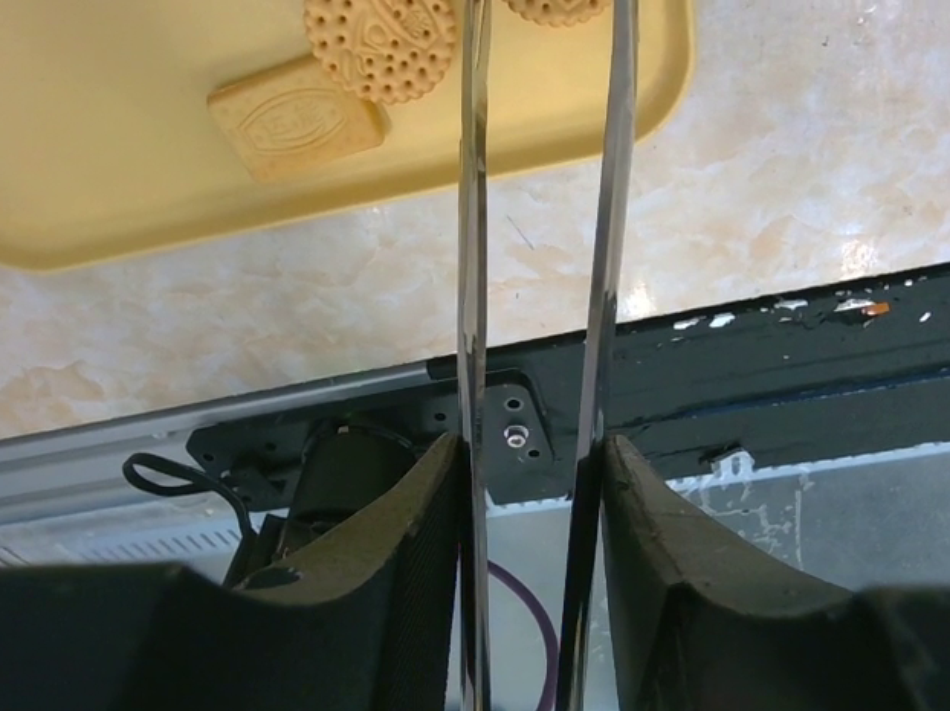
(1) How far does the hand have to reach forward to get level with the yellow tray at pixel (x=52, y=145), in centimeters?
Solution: 14.7 centimetres
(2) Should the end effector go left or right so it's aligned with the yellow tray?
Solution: left
